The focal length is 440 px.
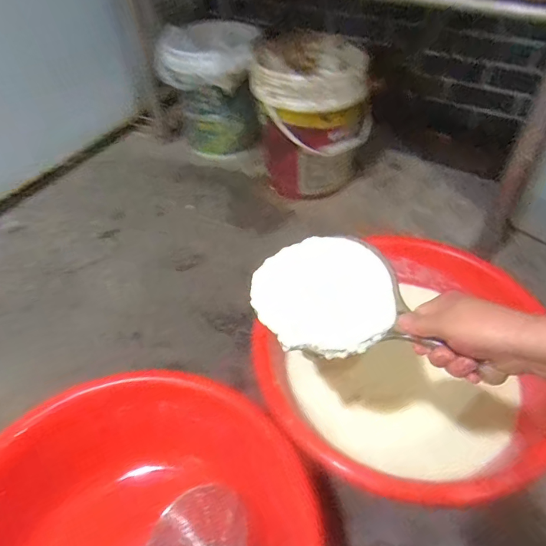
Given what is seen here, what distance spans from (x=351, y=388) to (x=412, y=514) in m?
0.216

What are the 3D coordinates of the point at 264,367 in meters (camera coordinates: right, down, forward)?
(-0.014, 0.150, 0.696)

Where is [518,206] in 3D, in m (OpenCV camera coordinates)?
(0.620, -0.168, 1.102)

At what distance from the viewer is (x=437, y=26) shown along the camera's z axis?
49.02 inches

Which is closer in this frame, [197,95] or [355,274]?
[355,274]

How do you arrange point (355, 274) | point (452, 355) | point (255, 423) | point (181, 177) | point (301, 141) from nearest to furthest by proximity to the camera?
point (452, 355), point (355, 274), point (255, 423), point (301, 141), point (181, 177)

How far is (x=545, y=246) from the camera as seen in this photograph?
110.5 cm

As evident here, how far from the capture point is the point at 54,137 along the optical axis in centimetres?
149.9

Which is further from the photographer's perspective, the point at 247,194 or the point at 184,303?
the point at 247,194

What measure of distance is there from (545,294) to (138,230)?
1106 millimetres

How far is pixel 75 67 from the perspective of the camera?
1481mm

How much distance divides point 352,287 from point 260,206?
2.870 feet

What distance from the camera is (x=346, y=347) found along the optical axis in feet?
1.490

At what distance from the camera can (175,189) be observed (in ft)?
4.540

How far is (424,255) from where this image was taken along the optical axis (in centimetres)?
91.2

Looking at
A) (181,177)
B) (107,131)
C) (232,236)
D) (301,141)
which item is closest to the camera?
(301,141)

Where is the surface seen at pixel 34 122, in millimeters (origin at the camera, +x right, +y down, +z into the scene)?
(-795, -502, 1455)

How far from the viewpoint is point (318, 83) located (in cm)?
104.9

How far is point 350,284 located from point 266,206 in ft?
2.837

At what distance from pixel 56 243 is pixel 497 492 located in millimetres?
1181

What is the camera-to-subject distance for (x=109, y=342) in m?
1.004

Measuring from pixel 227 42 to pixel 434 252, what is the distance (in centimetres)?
84.9

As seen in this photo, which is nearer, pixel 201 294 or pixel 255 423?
pixel 255 423
